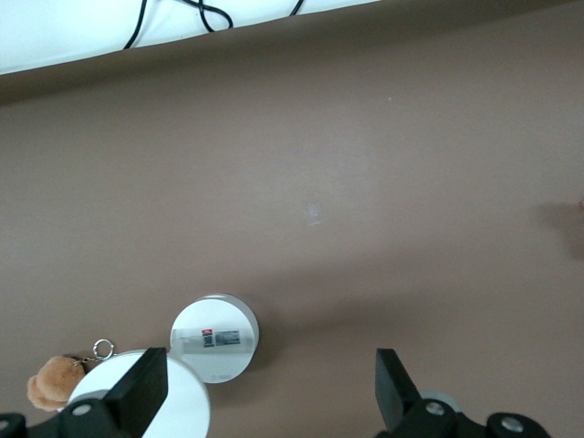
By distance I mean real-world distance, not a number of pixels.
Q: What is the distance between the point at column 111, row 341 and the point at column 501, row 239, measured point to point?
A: 58 cm
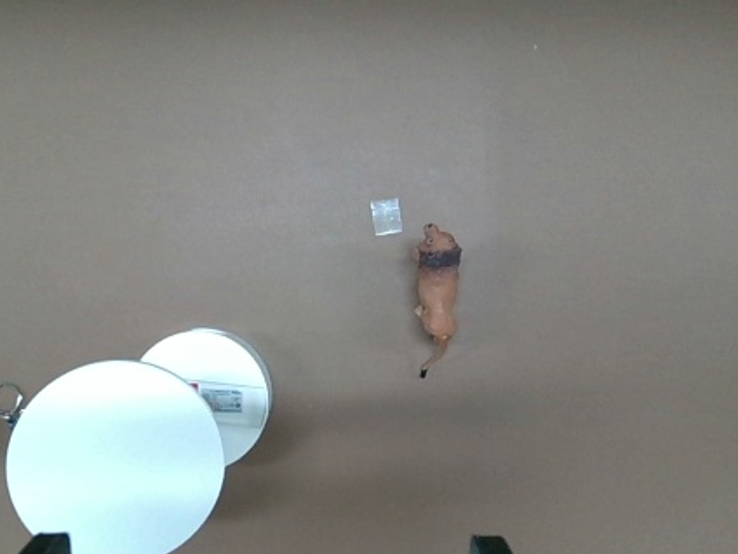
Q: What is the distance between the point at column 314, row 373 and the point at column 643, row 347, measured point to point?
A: 29 cm
